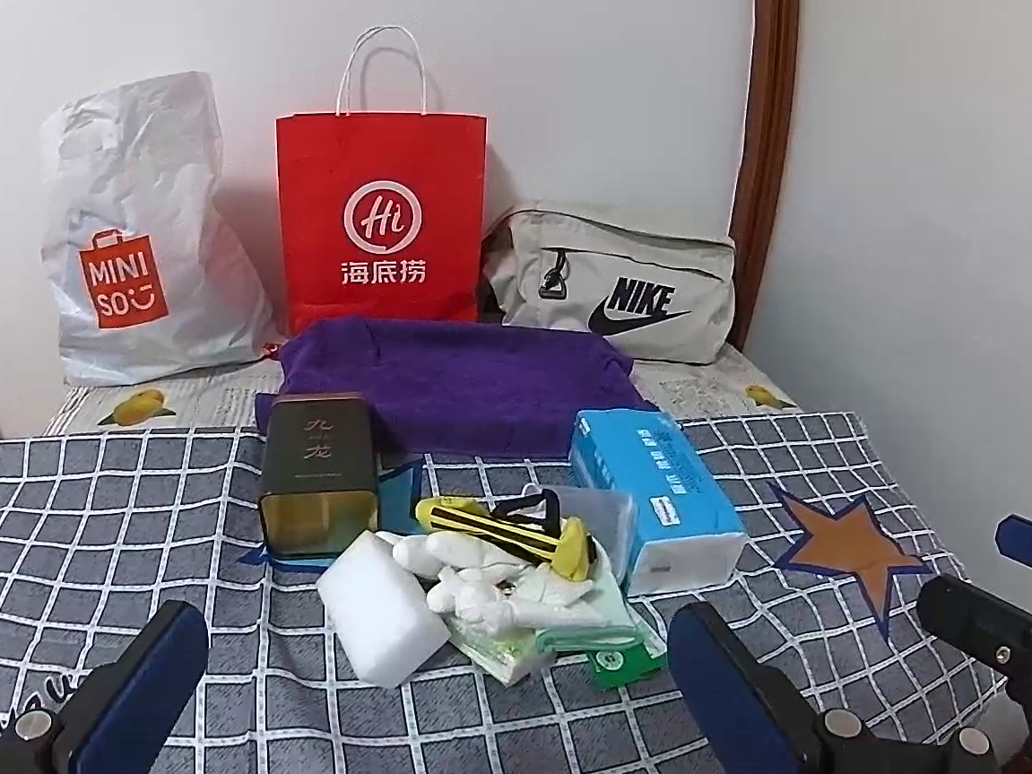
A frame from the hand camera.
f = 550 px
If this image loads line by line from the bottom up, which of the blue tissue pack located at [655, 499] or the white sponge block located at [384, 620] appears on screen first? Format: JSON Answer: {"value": "the white sponge block"}
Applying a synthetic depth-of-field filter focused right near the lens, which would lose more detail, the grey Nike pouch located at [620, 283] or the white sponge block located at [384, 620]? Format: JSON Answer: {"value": "the grey Nike pouch"}
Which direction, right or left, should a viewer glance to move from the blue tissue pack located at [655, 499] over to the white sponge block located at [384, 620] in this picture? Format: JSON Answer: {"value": "left"}
